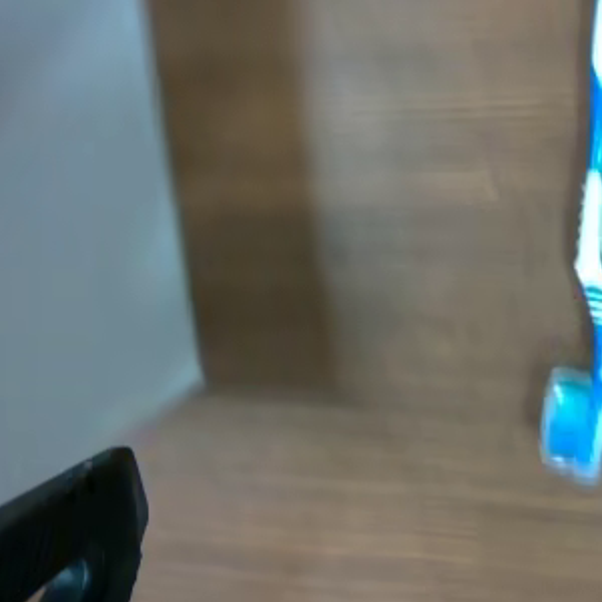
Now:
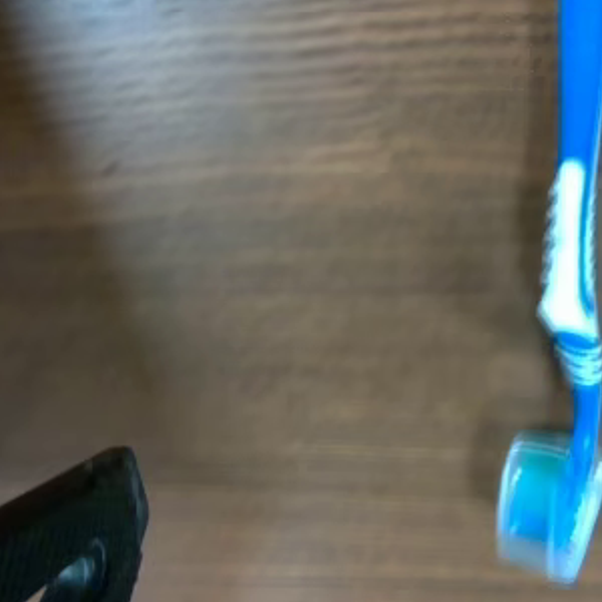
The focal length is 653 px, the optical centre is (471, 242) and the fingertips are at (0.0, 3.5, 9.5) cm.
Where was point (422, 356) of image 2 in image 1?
[499, 308]
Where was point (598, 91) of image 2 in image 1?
out of view
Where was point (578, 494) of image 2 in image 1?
[597, 410]
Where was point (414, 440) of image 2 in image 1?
[489, 372]
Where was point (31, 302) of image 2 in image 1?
[263, 263]
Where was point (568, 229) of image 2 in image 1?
[591, 213]
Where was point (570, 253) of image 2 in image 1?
[592, 228]
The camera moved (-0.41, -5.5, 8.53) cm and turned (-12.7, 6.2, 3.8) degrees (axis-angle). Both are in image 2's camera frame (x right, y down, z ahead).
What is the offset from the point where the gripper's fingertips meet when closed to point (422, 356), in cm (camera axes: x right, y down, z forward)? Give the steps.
Same point in image 1: (499, 308)
Lens distortion: small
Without the rotation = (499, 308) rotated by (12.7, -6.2, -3.8) degrees = (427, 163)
Disparity in y = 163 - 356 = -193 px
Pixels from centre = 163 - 242 = -79 px
Depth = (focal length * move down - pixels from centre * move ahead) / disparity = (653 * (-5.5) - (-79) * 8.53) / (-193) = (-3591.5 - (-673.87)) / (-193) = -2917.63 / (-193) = 15.1 cm
Right of the camera = (x - centre x) * depth / focal length = (422 - 471) * 15.1 / 653 = -1.1 cm
Down from the camera = (y - centre y) * depth / focal length = (356 - 242) * 15.1 / 653 = 2.6 cm
From the fingertips = (right, down, depth) - fingertips = (-1.1, 2.6, 15.1) - (0.0, 3.5, 9.5) = (-1.1, -0.9, 5.6) cm
Between the fingers? no
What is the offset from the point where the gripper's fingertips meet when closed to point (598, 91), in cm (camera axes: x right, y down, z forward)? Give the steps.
Same point in image 1: out of view, so can't triangulate
Depth by eye ~ 11.2 cm
Right of the camera = (x - centre x) * depth / focal length = (598 - 471) * 11.2 / 653 = 2.2 cm
Down from the camera = (y - centre y) * depth / focal length = (91 - 242) * 11.2 / 653 = -2.6 cm
From the fingertips = (right, down, depth) - fingertips = (2.2, -2.6, 11.2) - (0.0, 3.5, 9.5) = (2.2, -6.1, 1.7) cm
Between the fingers? no
